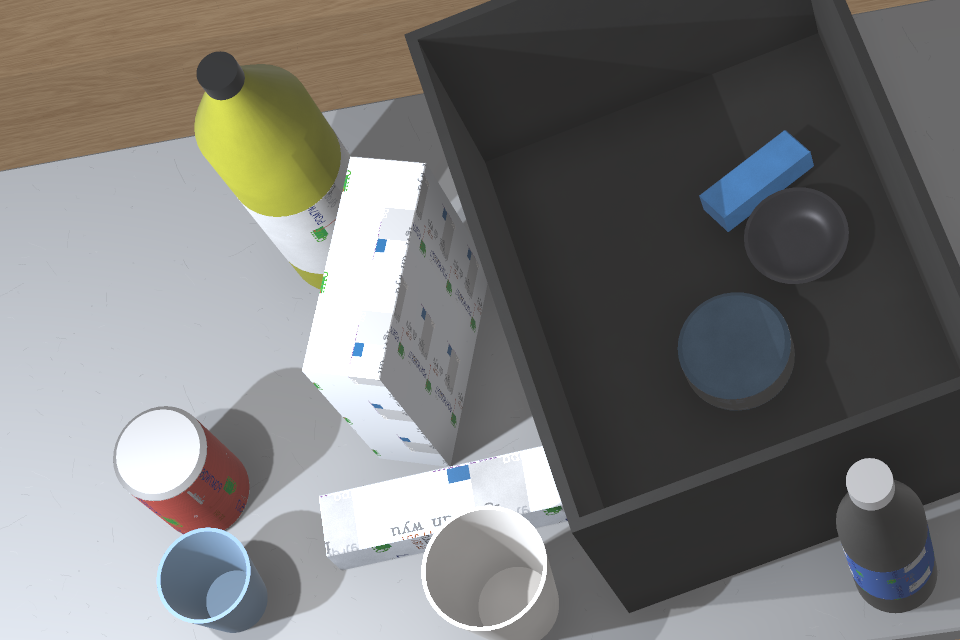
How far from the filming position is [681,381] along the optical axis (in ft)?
6.10

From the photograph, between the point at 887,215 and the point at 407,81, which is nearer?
the point at 887,215

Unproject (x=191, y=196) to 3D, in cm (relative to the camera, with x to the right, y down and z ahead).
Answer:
(-23.8, -10.2, 201.8)

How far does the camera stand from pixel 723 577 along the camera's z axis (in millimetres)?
1798

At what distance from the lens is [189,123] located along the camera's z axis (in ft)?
10.16

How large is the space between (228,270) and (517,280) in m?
0.28

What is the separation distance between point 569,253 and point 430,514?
0.796ft

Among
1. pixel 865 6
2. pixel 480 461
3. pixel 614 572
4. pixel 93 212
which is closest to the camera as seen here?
pixel 614 572

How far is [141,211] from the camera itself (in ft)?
6.64

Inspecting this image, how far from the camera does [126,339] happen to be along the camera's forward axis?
198.5 centimetres

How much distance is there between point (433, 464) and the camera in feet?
6.18

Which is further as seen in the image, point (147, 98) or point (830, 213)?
point (147, 98)

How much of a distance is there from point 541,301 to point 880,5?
1172 mm

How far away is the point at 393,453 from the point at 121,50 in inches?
55.90

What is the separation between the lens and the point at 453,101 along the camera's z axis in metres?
1.86

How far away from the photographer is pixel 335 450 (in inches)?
75.12

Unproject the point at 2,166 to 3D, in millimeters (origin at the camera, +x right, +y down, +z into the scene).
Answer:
(-614, -197, 3140)
